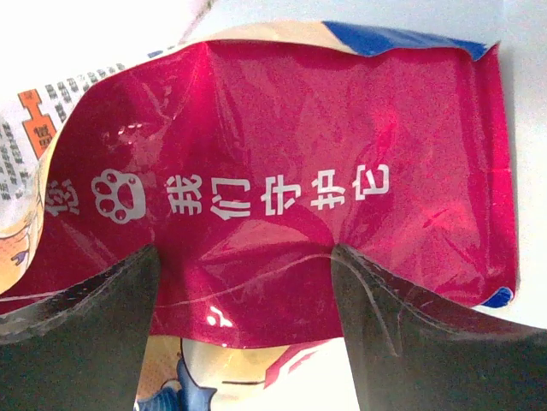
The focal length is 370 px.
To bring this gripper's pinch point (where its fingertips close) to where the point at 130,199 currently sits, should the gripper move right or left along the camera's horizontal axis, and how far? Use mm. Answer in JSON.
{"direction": "left", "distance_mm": 43}

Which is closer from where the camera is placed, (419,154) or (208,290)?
(208,290)

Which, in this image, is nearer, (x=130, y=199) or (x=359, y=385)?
(x=359, y=385)

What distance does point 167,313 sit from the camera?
0.469 ft

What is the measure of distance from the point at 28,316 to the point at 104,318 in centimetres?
1.9

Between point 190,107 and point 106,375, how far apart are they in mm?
88

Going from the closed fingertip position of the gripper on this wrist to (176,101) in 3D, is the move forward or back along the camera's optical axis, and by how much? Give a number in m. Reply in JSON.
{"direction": "back", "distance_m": 0.020}

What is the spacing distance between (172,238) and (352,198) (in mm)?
74

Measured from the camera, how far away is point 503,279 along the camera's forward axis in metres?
0.17

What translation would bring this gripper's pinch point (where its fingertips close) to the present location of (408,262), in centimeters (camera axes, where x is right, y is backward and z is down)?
(7.2, -2.0, 0.7)

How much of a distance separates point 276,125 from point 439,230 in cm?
9.5

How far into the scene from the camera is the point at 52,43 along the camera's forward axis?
19.36 inches

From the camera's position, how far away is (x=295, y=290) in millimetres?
149

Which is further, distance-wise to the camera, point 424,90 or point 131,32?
point 131,32

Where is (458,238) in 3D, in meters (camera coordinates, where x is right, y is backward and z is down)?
(0.086, -0.179, 0.015)

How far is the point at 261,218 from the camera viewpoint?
14.1cm

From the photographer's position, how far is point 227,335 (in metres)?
0.14

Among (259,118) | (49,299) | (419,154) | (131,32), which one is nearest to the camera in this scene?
(49,299)

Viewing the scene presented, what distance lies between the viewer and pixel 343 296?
131mm

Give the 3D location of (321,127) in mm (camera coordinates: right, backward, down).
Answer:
(18, -144, -30)

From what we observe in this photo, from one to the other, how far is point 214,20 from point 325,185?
0.34 meters

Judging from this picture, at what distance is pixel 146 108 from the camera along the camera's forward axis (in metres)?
0.13

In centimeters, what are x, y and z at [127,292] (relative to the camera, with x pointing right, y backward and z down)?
(-4.3, -10.6, 2.6)

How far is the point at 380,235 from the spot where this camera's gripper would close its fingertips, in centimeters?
6.0

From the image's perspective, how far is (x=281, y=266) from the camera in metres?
0.15

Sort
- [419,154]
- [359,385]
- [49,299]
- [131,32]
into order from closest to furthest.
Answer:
1. [49,299]
2. [359,385]
3. [419,154]
4. [131,32]

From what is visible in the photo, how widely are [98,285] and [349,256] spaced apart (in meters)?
0.08
